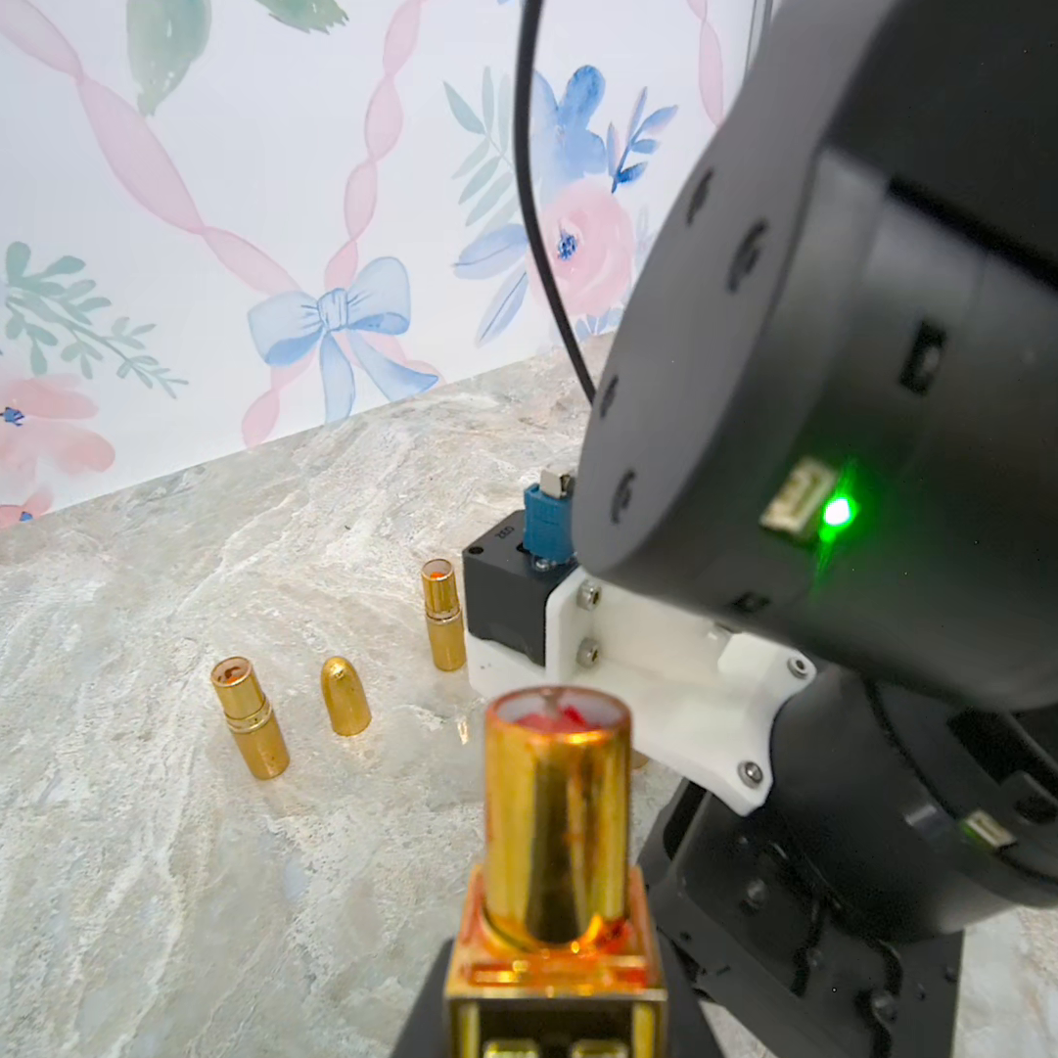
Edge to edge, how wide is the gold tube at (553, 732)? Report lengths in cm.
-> 1.6 cm.
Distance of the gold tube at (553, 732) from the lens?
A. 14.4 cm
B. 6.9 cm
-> B
